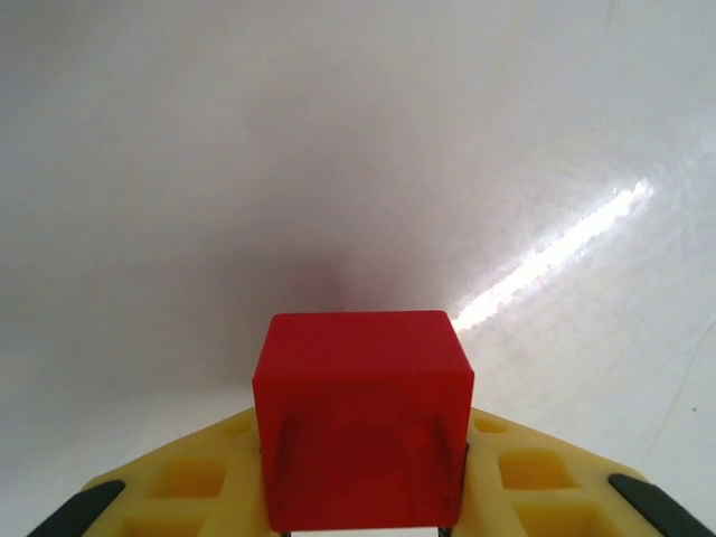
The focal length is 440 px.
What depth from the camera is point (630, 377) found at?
115 mm

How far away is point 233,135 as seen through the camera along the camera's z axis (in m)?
0.088

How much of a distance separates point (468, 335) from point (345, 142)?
54mm

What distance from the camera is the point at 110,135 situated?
0.281 feet

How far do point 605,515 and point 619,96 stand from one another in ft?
0.267

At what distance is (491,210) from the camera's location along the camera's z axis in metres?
0.098

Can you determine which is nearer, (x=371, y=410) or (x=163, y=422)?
(x=371, y=410)

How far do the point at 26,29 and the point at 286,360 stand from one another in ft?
0.252

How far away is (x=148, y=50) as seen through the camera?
3.23 inches

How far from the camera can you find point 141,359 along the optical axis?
0.329 feet

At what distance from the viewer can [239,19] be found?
0.269 ft

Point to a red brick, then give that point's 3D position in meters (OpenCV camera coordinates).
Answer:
(365, 420), at (0.001, 0.022, 0.064)

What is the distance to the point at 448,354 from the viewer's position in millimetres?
67

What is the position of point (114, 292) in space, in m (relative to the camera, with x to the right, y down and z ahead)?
(-0.053, 0.005, 0.095)

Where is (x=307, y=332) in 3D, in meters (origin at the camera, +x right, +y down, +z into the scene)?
(-0.009, 0.011, 0.074)

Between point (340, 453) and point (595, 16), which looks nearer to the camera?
point (340, 453)

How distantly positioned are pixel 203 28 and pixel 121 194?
1.43 inches
